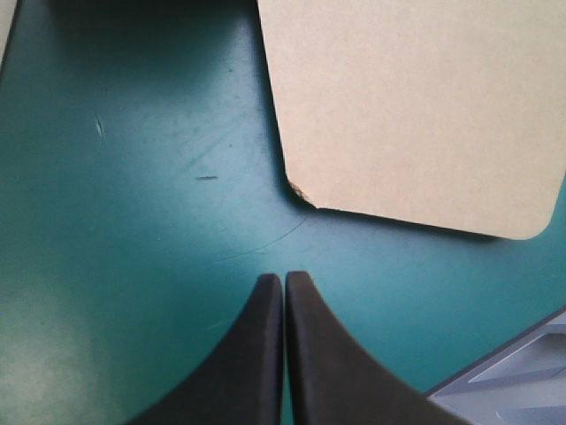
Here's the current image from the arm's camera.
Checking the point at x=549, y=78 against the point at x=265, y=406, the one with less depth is the point at x=265, y=406.
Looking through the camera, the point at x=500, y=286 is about 7.8 inches away.
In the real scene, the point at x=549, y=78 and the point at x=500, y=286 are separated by 4.1 inches, point to point.
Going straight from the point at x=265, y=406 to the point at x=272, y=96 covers 6.1 inches.
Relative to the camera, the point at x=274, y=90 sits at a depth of 7.7 inches.
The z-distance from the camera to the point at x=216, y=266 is 7.2 inches.
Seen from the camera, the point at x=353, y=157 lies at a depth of 7.7 inches.
